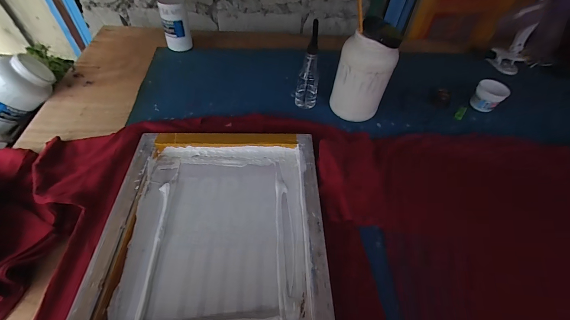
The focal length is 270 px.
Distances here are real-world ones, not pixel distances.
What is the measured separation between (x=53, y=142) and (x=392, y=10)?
145.3cm

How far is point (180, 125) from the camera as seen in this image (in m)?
0.79

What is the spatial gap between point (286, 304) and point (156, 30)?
1.21m

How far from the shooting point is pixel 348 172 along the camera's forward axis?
2.232 feet

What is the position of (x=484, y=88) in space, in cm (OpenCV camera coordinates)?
(66.0, -23.8, 88.7)

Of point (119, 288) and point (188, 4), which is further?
point (188, 4)

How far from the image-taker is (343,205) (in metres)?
0.62

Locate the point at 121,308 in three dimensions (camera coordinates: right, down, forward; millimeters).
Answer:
(-302, 276, 497)

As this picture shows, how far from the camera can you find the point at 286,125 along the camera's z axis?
31.70 inches

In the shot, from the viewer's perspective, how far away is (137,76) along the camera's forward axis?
97.2 cm

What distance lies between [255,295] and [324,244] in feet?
0.55

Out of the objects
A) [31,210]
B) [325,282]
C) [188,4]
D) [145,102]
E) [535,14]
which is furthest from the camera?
[188,4]

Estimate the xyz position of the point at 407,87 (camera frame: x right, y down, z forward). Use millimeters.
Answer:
(459, -273, 1003)

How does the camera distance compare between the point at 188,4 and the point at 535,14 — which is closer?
the point at 535,14

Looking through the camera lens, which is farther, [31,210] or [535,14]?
[535,14]

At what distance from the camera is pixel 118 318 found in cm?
48.9

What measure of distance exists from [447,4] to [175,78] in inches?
48.68

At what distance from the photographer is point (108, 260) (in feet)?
1.72

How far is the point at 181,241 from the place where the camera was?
57.6cm

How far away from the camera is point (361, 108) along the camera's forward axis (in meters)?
0.80

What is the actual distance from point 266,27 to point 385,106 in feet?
2.40

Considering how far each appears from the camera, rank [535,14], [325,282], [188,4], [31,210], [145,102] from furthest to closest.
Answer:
[188,4], [535,14], [145,102], [31,210], [325,282]

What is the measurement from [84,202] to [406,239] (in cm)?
73.7
